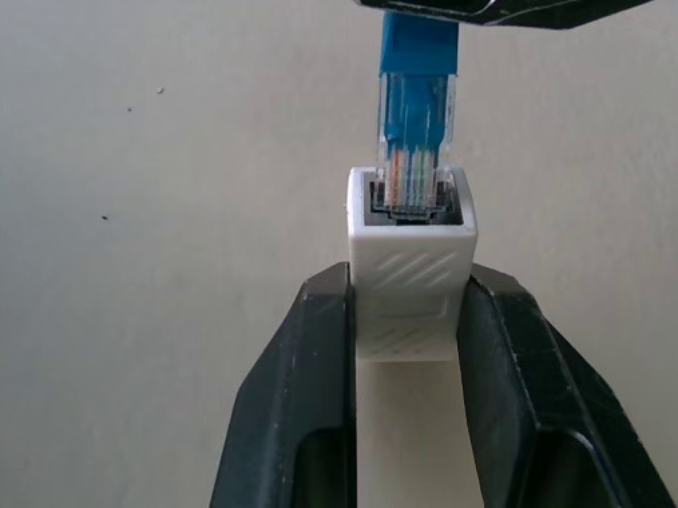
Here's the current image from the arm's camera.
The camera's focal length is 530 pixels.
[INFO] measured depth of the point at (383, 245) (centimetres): 8.3
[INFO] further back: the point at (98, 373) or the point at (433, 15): point at (98, 373)
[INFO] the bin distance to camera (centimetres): No bin in this image.
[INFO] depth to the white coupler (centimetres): 8.8
